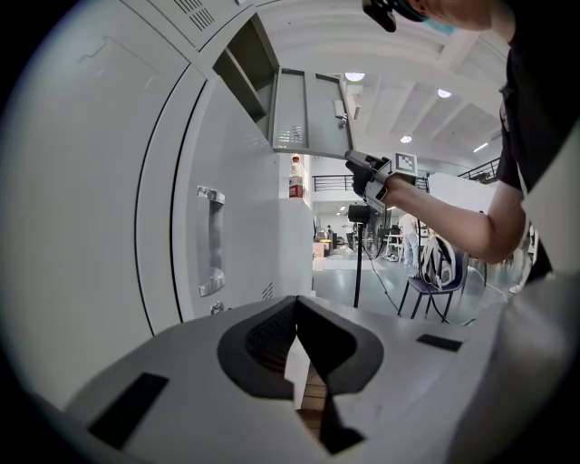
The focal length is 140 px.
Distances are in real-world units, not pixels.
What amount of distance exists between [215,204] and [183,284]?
86 millimetres

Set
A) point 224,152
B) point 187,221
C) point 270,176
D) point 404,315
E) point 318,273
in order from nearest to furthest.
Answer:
1. point 187,221
2. point 224,152
3. point 270,176
4. point 404,315
5. point 318,273

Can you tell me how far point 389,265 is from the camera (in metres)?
2.942

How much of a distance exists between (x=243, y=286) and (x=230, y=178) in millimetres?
157

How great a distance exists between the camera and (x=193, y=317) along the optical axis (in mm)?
102

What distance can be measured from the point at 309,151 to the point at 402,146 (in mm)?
6890

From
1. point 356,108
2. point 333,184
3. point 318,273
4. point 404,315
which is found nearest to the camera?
point 404,315

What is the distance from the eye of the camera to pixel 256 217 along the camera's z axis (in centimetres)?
25.1

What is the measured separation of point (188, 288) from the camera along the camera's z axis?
0.101 metres

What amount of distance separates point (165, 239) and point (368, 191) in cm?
39.1

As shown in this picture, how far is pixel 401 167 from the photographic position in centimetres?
25.8

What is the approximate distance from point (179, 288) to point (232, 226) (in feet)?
0.318

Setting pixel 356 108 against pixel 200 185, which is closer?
pixel 200 185

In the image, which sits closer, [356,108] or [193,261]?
[193,261]

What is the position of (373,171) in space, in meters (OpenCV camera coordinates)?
(0.212, -0.154, 0.314)

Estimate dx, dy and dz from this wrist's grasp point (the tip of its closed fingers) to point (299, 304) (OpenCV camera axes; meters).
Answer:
(-0.003, 0.003, -0.014)

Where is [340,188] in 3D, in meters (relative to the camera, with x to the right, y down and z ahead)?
(2.149, -1.912, 5.900)

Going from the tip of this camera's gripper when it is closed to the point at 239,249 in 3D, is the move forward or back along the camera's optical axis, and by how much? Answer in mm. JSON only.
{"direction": "forward", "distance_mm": 79}

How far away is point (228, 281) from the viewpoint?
0.515 feet

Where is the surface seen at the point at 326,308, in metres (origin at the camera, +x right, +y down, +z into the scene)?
(0.023, 0.053, 0.083)

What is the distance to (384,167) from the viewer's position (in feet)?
0.911

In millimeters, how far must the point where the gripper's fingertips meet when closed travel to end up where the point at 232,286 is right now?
104

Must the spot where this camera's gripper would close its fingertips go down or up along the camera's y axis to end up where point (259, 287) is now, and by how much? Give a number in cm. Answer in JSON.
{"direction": "down", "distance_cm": 6.1}

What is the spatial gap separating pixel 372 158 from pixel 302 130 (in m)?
0.224

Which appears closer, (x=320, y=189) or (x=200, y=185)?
(x=200, y=185)

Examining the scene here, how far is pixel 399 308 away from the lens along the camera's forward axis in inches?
43.84

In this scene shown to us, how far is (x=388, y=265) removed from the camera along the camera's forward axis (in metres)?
2.870
